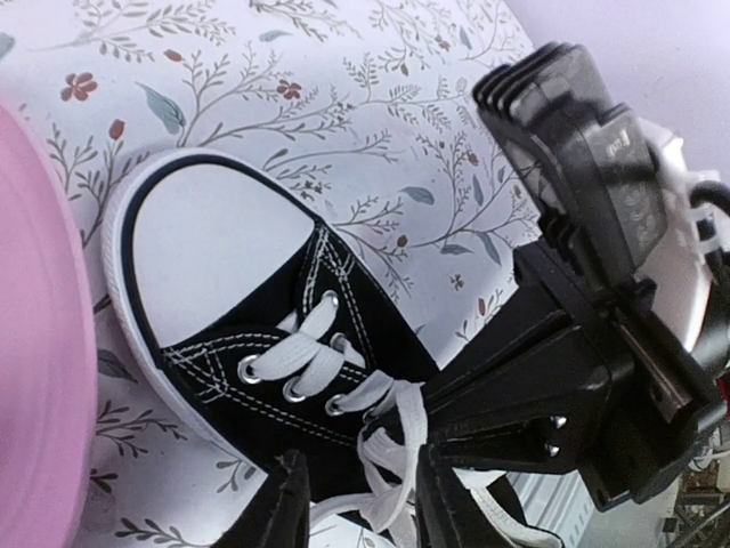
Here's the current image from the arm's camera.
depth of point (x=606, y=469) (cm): 10.4
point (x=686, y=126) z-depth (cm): 39.5
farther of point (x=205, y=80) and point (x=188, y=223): point (x=205, y=80)
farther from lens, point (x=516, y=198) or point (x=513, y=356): point (x=516, y=198)
